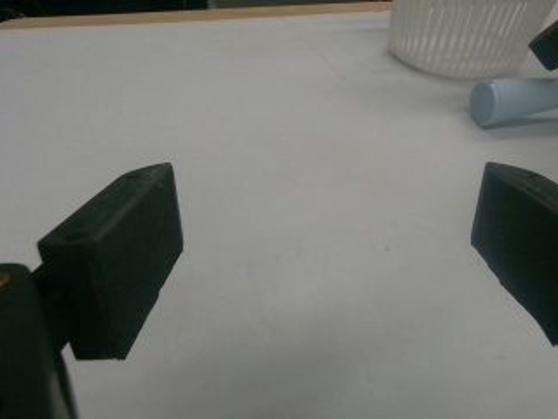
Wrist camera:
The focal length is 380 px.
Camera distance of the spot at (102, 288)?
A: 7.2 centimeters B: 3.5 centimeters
A
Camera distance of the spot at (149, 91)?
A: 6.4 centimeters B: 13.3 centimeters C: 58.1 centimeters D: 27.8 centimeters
D
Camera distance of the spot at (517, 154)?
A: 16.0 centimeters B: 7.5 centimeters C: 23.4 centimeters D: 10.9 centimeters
C
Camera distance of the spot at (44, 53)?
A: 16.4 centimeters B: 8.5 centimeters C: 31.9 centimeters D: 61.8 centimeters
C
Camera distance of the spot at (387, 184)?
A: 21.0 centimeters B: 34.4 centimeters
A
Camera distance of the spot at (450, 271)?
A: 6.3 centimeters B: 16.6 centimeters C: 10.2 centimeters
B
